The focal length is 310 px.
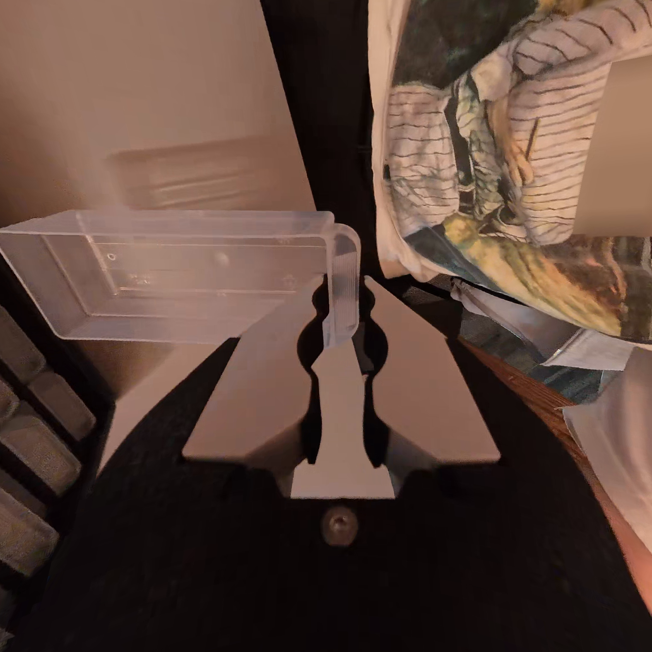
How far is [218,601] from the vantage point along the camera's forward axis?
4.5 centimetres

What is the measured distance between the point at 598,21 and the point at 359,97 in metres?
0.200

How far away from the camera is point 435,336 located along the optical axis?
96 millimetres

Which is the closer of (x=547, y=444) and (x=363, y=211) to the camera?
(x=547, y=444)

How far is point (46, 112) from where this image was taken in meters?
0.209

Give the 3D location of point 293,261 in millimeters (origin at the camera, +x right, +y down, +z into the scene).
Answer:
(-16, -35, 162)

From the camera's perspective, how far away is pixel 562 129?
0.203 metres

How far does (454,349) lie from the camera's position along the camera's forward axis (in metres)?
0.091

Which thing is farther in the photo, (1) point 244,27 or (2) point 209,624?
(1) point 244,27

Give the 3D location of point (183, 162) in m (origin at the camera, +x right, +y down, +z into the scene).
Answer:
(-0.111, -0.130, 0.247)

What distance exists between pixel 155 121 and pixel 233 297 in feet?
0.532

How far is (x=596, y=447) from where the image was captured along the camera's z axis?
0.313 m

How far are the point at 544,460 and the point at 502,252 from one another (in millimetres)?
285

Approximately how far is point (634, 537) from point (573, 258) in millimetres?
259

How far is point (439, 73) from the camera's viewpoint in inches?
10.50

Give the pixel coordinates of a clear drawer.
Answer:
(163, 282)

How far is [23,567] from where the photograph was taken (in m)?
0.166

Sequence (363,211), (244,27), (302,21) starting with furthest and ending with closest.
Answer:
(363,211)
(302,21)
(244,27)
